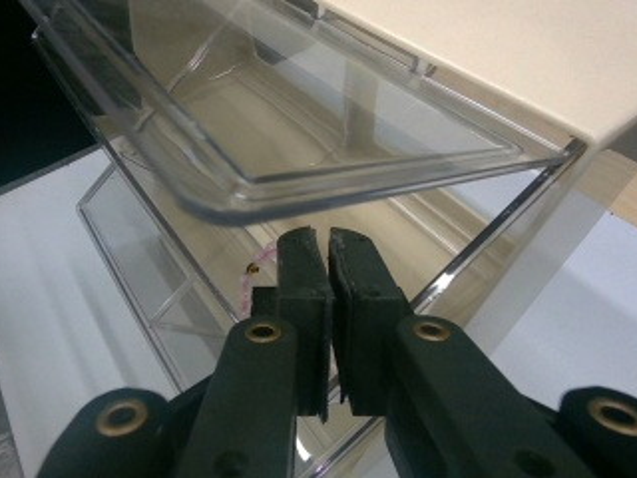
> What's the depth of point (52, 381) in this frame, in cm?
31 cm
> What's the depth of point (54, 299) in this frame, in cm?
35 cm
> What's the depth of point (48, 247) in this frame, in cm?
38 cm
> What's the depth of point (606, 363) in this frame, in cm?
31 cm
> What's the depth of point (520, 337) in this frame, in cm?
32 cm
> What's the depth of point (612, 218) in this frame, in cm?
38 cm
